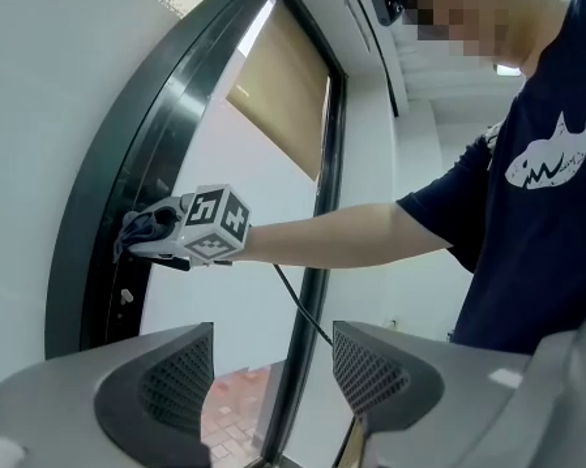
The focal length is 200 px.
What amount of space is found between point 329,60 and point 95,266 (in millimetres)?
1524

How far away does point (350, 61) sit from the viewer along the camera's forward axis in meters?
1.082

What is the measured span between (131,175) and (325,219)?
0.348m

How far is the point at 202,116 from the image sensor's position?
43.1 centimetres

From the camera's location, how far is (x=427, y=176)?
4.324 feet

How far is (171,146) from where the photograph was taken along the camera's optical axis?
35.3 centimetres

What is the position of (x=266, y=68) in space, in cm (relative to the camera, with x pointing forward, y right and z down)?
(59.7, -8.1, -61.2)

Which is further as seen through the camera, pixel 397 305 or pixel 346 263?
pixel 397 305

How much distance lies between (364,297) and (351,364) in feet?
2.940

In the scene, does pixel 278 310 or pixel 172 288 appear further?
pixel 278 310

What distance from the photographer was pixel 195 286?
44.8 cm

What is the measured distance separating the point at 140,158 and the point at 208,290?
1.168 ft

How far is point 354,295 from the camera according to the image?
90.3 centimetres

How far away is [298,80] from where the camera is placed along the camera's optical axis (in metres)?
0.763

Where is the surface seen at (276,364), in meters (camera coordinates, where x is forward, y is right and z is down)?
(0.810, -0.067, 0.605)

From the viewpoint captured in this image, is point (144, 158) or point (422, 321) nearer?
point (144, 158)

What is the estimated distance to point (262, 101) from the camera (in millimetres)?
599

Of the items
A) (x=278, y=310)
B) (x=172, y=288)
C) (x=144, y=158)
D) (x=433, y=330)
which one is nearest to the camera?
(x=144, y=158)

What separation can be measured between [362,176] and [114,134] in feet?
3.421

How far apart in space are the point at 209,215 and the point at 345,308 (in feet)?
2.810

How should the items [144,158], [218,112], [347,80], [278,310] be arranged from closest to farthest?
1. [144,158]
2. [218,112]
3. [278,310]
4. [347,80]

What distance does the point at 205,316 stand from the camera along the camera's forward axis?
0.473m

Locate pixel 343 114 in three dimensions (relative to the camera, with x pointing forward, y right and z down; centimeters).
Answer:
(113.3, 33.4, -75.6)
